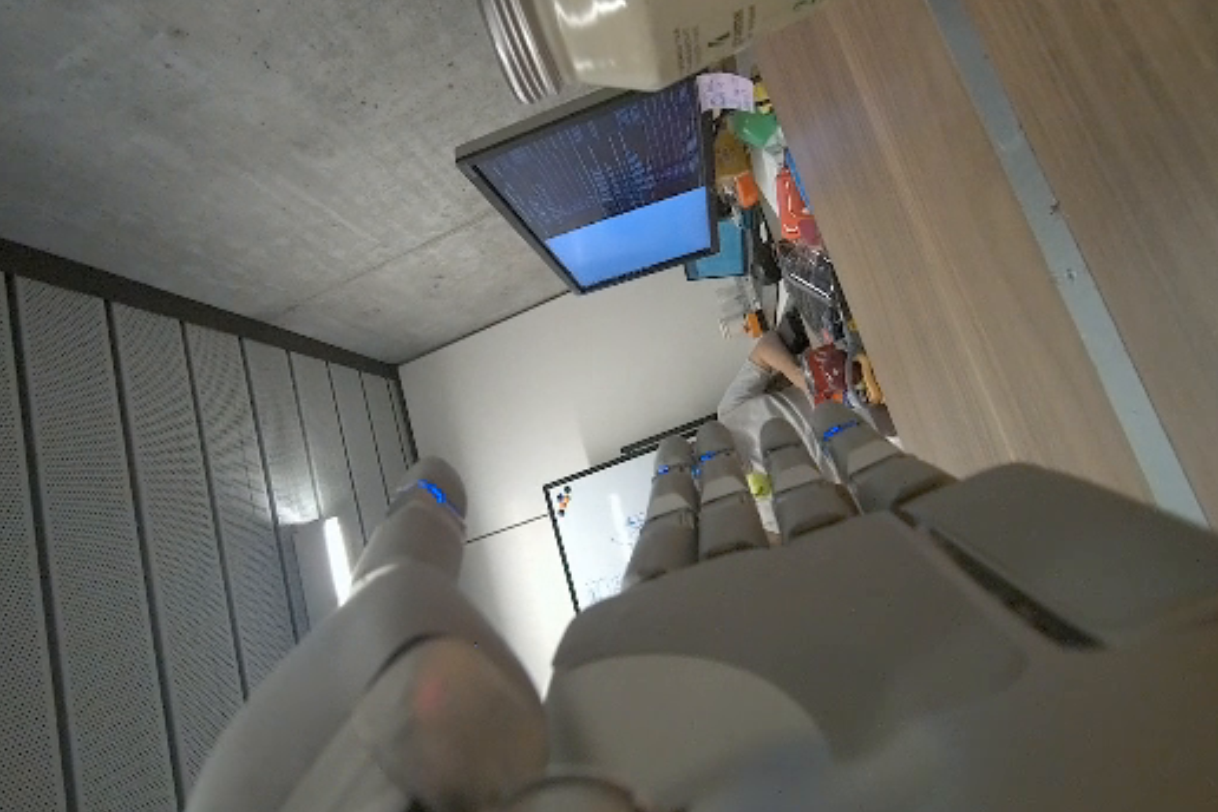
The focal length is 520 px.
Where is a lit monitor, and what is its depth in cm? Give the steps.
Location: (605, 175)
Endpoints: (514, 225), (711, 159)
Size in the image = √((711 - 514)² + (225 - 159)²) = 208 px
True size ≈ 36.8 cm
Depth = focal length · true size / size in the image = 520 · 36.8 / 208 = 92.0 cm
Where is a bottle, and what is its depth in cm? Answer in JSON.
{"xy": [640, 22], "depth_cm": 16.7}
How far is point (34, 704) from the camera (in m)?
1.04
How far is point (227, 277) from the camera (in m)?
1.63
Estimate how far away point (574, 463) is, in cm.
233.7
